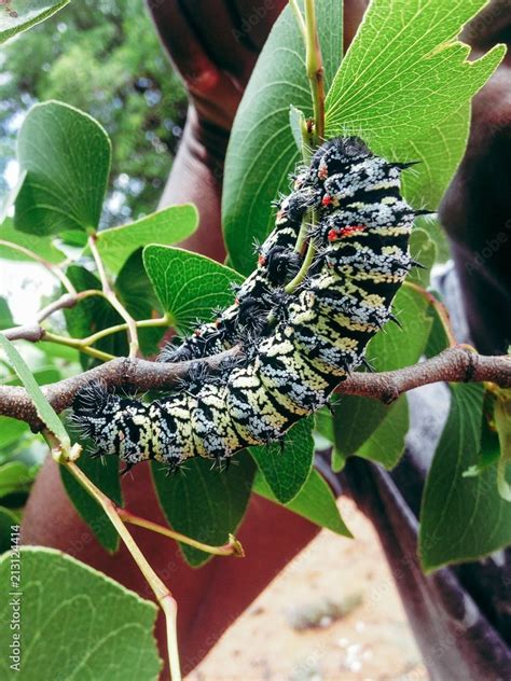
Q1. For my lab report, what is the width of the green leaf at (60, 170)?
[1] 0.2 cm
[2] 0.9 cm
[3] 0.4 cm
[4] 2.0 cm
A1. [4] 2.0 cm

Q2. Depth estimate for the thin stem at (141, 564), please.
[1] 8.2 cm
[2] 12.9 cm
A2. [2] 12.9 cm

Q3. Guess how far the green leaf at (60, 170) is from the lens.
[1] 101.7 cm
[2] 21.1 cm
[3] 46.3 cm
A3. [2] 21.1 cm

